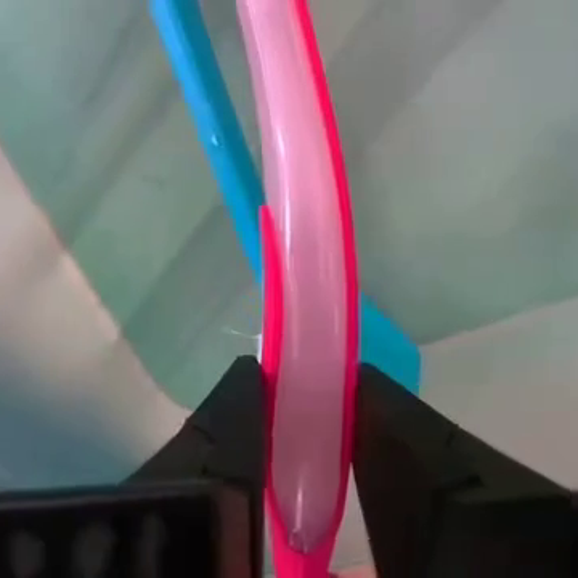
### Operator question: how far should I jog the arm left/right and up/down to center on the pink brush at (301, 241)?
left: 0.4 centimeters and up: 3.1 centimeters

### Depth estimate for the pink brush at (301, 241), please.
9.8 centimeters

